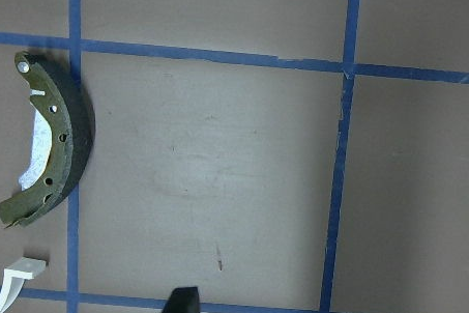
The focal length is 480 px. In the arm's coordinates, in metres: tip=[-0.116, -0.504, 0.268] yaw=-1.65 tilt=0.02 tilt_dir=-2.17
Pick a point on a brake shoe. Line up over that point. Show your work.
Brake shoe: at (56, 137)
Going straight down, the gripper lands at: (315, 148)
Error right in the picture ≈ -0.223 m
Error up in the picture ≈ 0.018 m
Picture right, in the arm's axes = (cos(yaw), sin(yaw)) = (cos(-1.65), sin(-1.65)) = (-0.079, -0.997)
Picture up, in the arm's axes = (-sin(yaw), cos(yaw)) = (0.997, -0.079)
Move = error right × picture right + error up × picture up = -0.223 × (-0.079, -0.997) + 0.018 × (0.997, -0.079) = (0.036, 0.221) m
New position = tip + move = (-0.116, -0.504) + (0.036, 0.221) = (-0.080, -0.283) m
Distance to move = √(0.036² + 0.221²) = 0.224 m
Lined up to begin with (within 0.02 m)? 0.224 ≥ 0.02, so no
